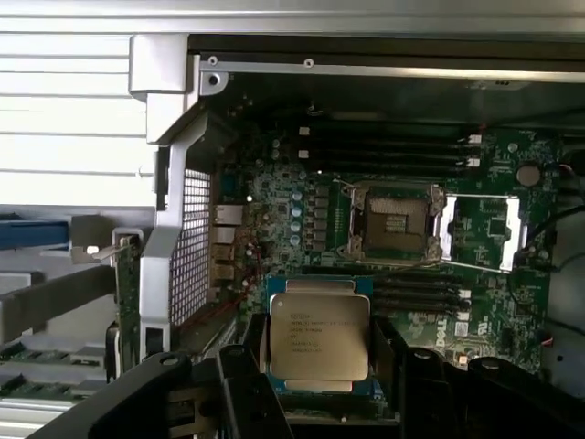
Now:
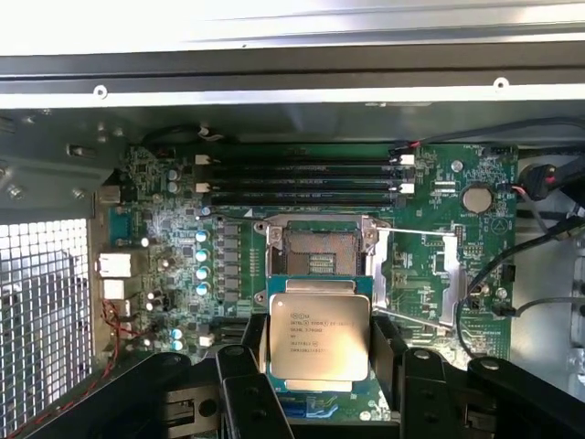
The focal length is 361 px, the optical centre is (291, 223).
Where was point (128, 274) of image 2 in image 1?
[240, 223]
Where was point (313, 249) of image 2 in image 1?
[390, 210]
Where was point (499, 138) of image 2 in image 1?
[551, 125]
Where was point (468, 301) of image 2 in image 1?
[517, 258]
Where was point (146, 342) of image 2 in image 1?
[244, 283]
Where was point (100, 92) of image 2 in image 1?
[308, 63]
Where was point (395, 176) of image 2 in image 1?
[461, 153]
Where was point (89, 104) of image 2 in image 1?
[298, 71]
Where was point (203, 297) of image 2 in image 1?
[293, 248]
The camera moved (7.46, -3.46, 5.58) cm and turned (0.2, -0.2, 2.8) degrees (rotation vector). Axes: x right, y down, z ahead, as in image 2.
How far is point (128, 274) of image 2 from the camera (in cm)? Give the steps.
Match in image 1: (240, 223)
Lens distortion: small
Without the rotation = (240, 223) rotated by (-0.2, 0.2, -2.8) degrees = (241, 227)
Shift in x = 241 - 128 = 113 px
Pixels from centre = 241 - 291 = -50 px
Depth = (focal length * move right - pixels from centre * move ahead) / shift = (361 * 7.46 - (-50) * 5.58) / 113 = (2693.06 - (-279)) / 113 = 2972.06 / 113 = 26.3 cm
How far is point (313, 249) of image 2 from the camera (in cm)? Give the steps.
Match in image 1: (390, 210)
Lens distortion: small
Without the rotation = (390, 210) rotated by (-0.2, 0.2, -2.8) degrees = (391, 206)
Shift in x = 391 - 313 = 78 px
Pixels from centre = 391 - 291 = 100 px
Depth = (focal length * move right - pixels from centre * move ahead) / shift = (361 * 7.46 - 100 * 5.58) / 78 = (2693.06 - 558) / 78 = 2135.06 / 78 = 27.4 cm
